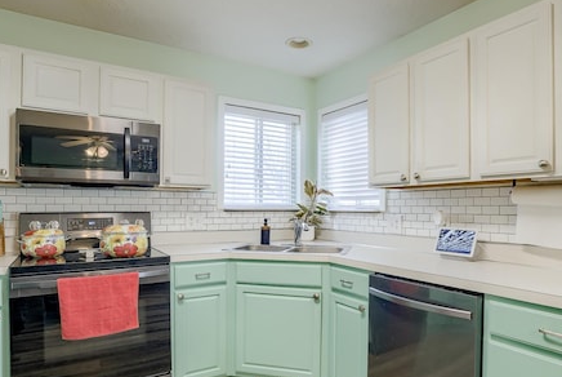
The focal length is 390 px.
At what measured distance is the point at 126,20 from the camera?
268 centimetres

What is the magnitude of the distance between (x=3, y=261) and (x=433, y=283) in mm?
2196

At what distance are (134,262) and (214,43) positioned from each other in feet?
5.65

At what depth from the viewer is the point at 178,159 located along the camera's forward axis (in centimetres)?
276

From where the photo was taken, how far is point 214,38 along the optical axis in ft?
9.55

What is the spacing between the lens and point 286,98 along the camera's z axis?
356 centimetres

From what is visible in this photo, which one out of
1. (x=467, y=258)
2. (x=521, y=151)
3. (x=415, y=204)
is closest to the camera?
(x=521, y=151)

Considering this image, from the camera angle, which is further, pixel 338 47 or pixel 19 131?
pixel 338 47

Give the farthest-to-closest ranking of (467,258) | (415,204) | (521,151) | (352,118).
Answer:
1. (352,118)
2. (415,204)
3. (467,258)
4. (521,151)

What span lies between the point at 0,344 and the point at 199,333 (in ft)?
3.23

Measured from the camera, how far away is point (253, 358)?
2.45 m

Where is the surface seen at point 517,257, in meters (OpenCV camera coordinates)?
(1.25, 0.37, 1.95)

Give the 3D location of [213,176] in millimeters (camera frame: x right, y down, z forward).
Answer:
(-529, -88, 3133)

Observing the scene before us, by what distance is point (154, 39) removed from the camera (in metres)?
2.95

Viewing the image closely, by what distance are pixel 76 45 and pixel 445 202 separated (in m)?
2.65

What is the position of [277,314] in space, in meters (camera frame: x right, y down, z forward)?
(-0.02, 0.80, 2.41)

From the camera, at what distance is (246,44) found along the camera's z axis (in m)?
3.00

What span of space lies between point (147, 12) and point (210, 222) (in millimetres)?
1514

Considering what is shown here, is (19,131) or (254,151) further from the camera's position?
(254,151)

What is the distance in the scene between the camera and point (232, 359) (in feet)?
8.15

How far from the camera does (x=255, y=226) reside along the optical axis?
10.9 feet

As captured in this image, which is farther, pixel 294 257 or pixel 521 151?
pixel 294 257

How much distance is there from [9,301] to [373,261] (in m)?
1.82
